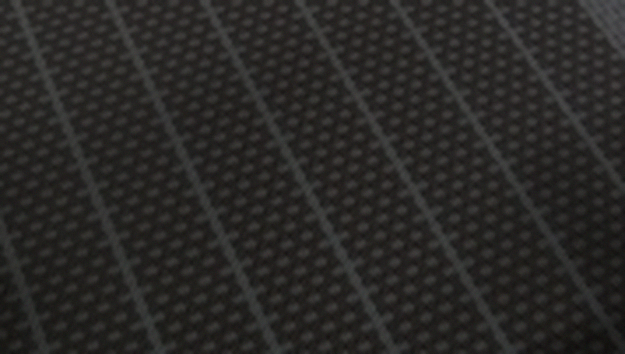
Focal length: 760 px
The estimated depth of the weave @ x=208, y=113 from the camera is 10.6 cm.
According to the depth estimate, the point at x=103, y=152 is 10.2 cm from the camera.
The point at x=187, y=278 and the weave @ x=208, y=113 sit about 2.3 cm from each other.
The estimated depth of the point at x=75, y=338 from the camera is 9.4 cm.
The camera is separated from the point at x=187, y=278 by 9.8 cm.
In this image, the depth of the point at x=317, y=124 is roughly 10.7 cm.
